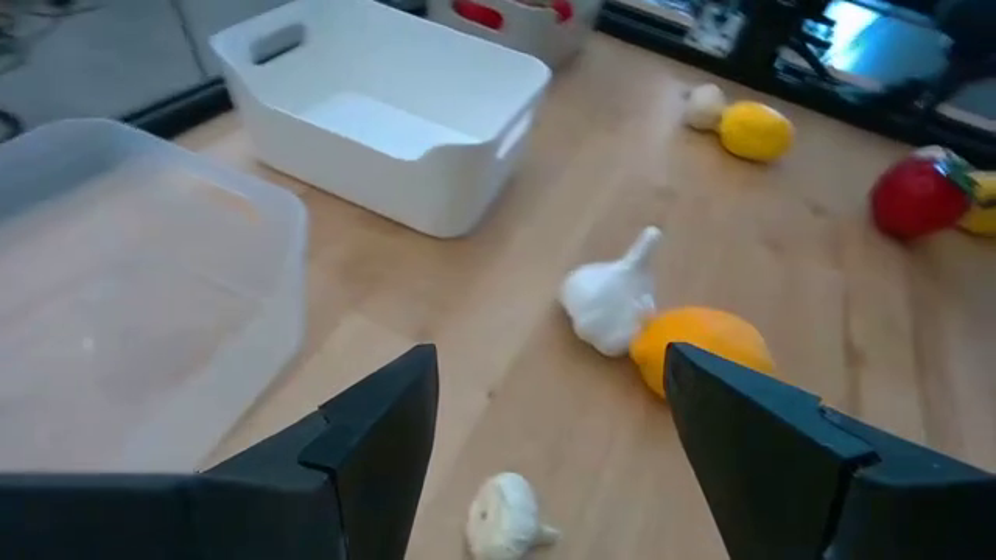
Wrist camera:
Q: If the yellow lemon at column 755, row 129 drifted to the right in the image, would it gain clearance from the red tomato at column 922, row 203?
a: yes
b: no
A: b
Q: To widen the gap between the yellow lemon and the red tomato at column 922, row 203 by moving only the yellow lemon, should it be shoved left or right in the image?
a: left
b: right
A: a
